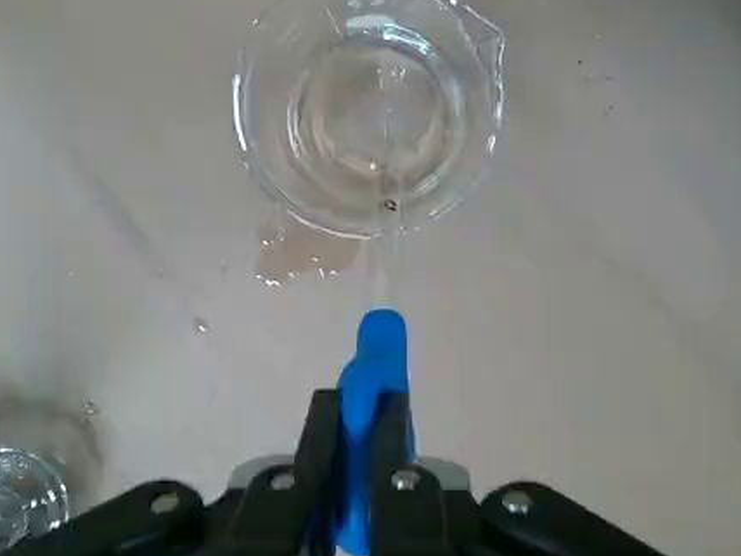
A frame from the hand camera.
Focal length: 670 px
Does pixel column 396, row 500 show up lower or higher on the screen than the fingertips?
lower
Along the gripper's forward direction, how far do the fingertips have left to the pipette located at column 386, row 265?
191 mm
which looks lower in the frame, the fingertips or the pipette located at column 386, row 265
the fingertips
